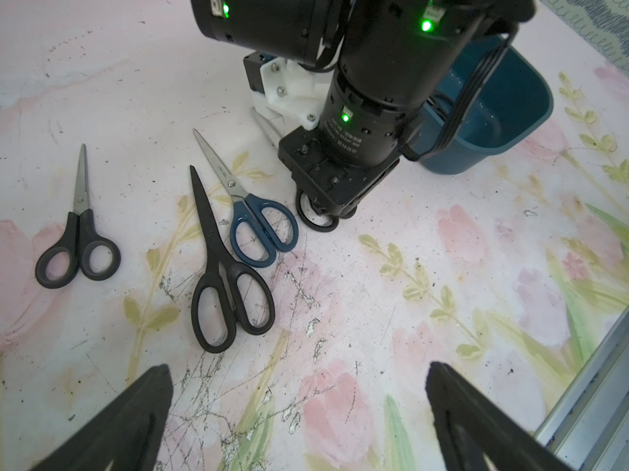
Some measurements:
- distance camera to the surface at [67, 172]: 0.257 metres
- direct distance the surface at [67, 172]–the surface at [598, 359]: 0.566 metres
- the surface at [598, 359] depth (from camera): 0.300 metres
- the surface at [443, 353] compared to the surface at [426, 195], nearer: the surface at [443, 353]
- the surface at [276, 408] depth value: 0.231 metres
